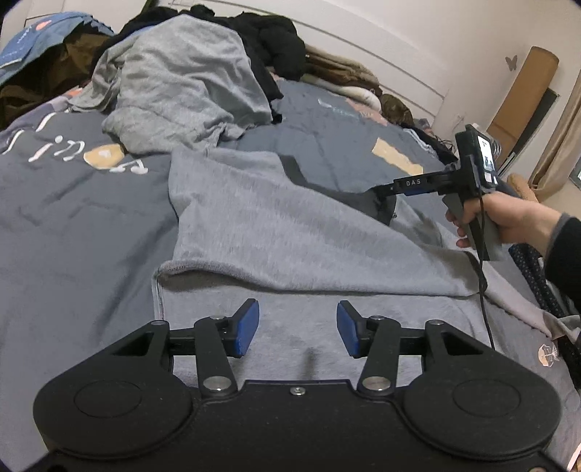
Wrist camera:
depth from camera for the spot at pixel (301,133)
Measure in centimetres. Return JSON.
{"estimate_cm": 58.1}
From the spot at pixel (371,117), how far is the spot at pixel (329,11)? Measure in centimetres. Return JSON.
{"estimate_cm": 78.7}
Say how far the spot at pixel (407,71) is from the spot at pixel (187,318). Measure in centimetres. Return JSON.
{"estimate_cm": 186.9}
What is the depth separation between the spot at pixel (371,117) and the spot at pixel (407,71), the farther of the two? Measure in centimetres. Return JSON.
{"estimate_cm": 33.8}
